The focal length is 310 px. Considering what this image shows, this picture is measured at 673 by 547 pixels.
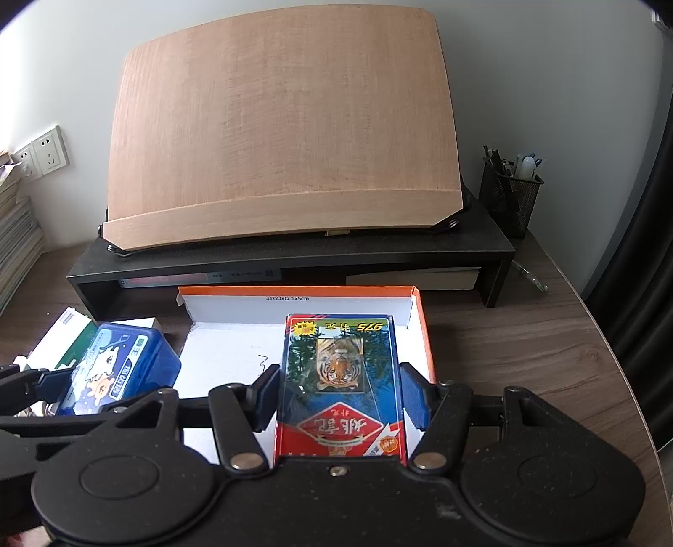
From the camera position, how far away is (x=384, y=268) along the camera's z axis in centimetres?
30.4

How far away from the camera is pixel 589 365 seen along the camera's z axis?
0.248 meters

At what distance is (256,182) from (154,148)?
13.3cm

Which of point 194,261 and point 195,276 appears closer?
point 194,261

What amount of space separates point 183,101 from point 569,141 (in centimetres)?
57.2

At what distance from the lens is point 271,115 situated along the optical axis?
10.64 inches

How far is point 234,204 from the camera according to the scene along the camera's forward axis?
271mm

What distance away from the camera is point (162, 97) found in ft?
0.862

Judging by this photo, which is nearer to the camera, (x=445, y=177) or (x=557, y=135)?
(x=445, y=177)

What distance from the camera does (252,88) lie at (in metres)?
0.264

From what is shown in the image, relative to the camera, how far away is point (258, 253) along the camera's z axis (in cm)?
27.0

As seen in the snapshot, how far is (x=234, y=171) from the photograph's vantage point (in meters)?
0.280

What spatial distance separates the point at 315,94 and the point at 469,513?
33.0cm

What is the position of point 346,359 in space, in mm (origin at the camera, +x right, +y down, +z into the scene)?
(4, 29, 139)

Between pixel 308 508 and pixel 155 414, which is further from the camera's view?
pixel 155 414

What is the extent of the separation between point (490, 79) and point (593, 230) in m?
0.405

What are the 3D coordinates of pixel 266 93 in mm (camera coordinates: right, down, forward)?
(-72, -205, 266)

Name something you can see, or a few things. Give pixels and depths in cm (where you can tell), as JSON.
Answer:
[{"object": "tiger-print card pack", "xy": [341, 379], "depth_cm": 13.2}, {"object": "mesh pen cup", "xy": [509, 194]}, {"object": "blue box", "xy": [114, 370], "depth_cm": 13.1}]
